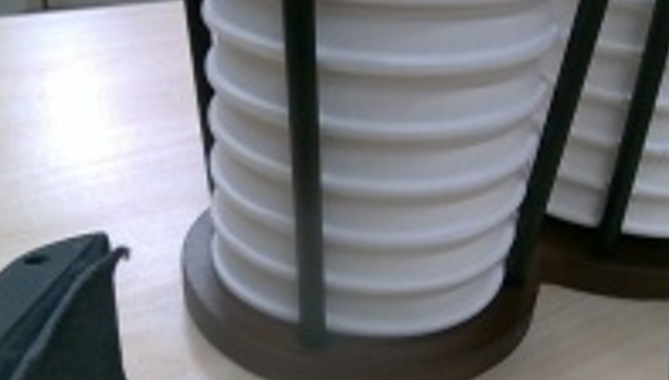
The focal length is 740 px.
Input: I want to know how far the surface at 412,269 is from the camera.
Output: 181 mm.
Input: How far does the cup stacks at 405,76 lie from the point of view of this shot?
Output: 154 mm.
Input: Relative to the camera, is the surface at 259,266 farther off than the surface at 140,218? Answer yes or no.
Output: No.
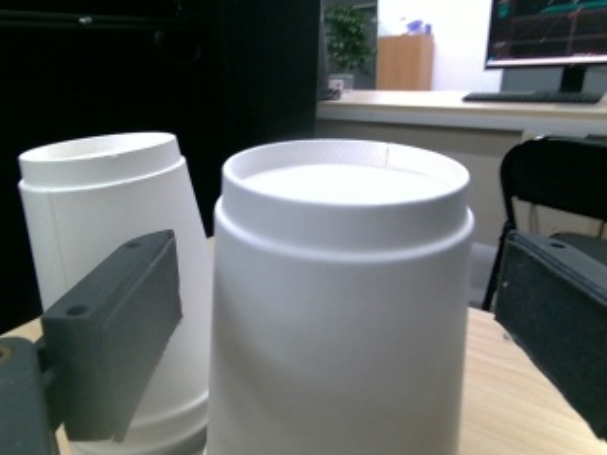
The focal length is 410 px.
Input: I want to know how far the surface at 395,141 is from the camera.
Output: 1657 mm.
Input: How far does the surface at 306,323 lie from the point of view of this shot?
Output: 84 mm.
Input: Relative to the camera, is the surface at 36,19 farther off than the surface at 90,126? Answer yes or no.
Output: No.
